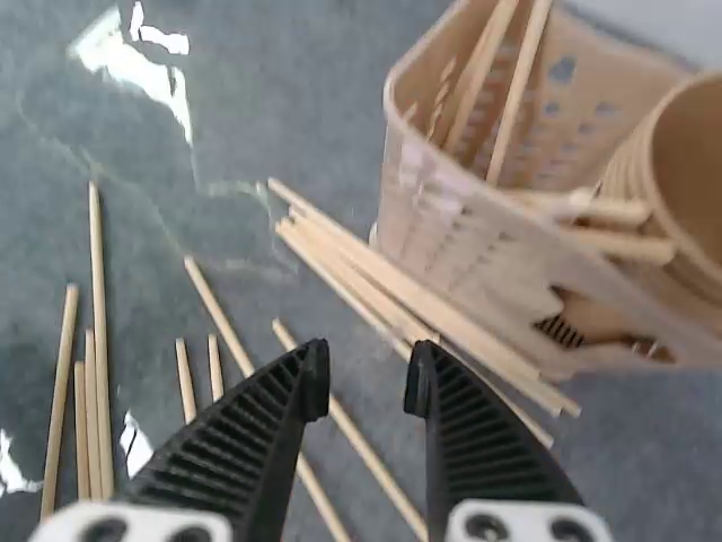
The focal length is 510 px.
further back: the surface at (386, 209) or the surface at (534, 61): surface at (386, 209)
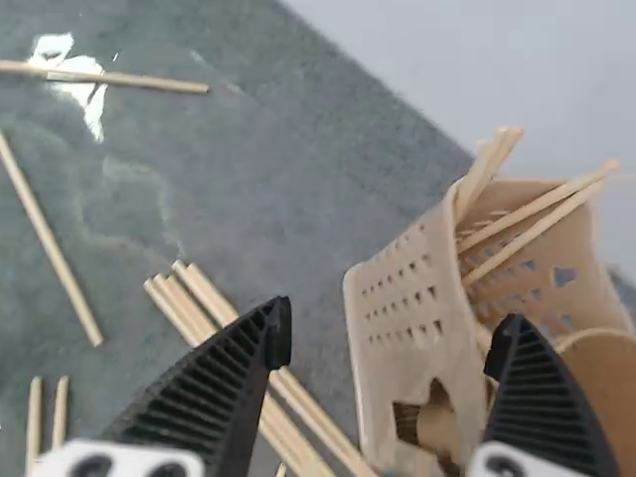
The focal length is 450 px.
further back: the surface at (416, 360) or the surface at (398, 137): surface at (398, 137)
